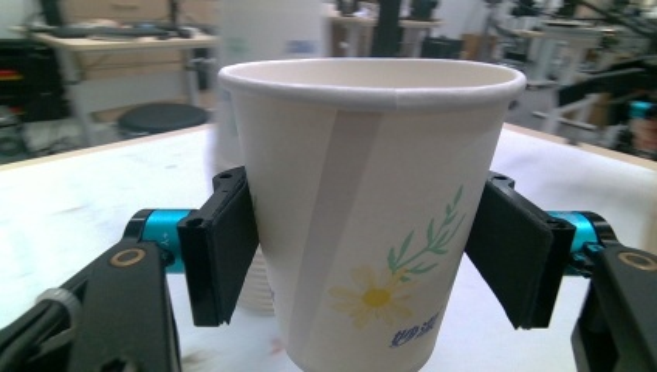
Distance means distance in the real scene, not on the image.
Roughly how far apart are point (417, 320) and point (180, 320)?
0.175 metres

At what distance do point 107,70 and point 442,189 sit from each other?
6.721ft

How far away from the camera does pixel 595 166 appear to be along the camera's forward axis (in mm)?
477

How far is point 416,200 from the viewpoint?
67mm

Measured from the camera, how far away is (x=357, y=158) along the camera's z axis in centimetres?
6.2

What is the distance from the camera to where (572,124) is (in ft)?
9.604

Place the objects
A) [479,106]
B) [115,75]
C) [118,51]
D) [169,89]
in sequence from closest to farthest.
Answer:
1. [479,106]
2. [118,51]
3. [115,75]
4. [169,89]

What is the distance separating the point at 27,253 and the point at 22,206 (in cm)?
7.8

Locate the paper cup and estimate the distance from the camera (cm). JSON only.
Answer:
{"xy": [372, 225], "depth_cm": 6.9}

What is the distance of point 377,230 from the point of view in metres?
0.070

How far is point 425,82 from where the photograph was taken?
0.113 m

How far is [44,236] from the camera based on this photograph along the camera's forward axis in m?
0.269

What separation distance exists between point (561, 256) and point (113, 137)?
7.891 ft

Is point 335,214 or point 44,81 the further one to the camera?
point 44,81

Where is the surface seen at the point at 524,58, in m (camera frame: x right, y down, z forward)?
(2.498, -1.627, 4.258)

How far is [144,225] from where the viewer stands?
0.258ft

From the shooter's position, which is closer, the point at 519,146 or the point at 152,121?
the point at 519,146

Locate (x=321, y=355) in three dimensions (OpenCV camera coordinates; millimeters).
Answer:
(-2, 46, 91)
